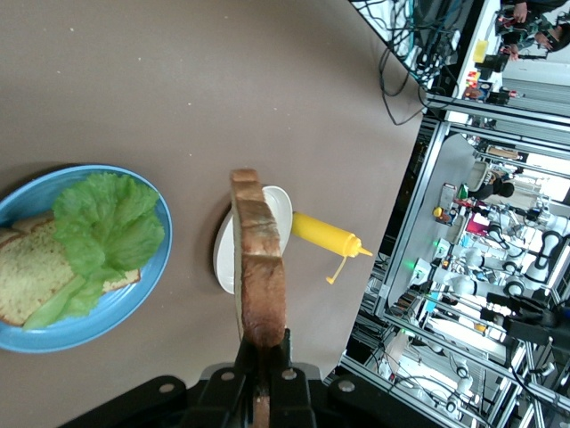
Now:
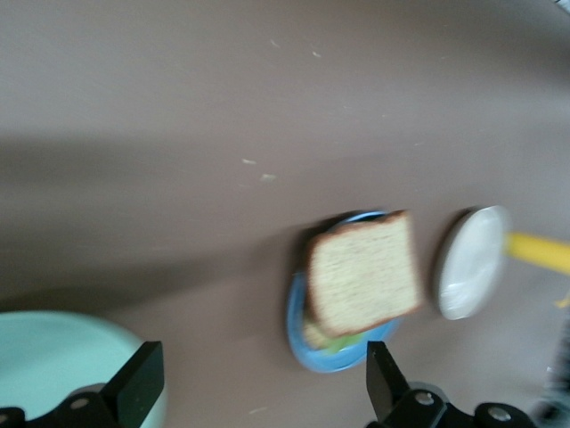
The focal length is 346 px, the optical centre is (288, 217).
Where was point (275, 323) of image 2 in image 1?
out of view
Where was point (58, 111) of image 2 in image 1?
out of view
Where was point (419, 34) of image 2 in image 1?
out of view
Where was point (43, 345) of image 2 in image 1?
out of view
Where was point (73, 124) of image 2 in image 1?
out of view
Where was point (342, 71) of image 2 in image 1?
out of view
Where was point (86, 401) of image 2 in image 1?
on the gripper
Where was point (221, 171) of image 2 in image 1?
out of view
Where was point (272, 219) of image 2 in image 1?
out of view
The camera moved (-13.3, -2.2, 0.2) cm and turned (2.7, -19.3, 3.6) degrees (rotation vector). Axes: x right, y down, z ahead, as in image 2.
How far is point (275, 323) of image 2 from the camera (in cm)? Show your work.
In image 1: out of view, so can't triangulate
Depth by eye ≈ 37.8 cm
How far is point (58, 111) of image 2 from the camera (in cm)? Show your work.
In image 1: out of view, so can't triangulate
Depth by eye ≈ 20.7 cm
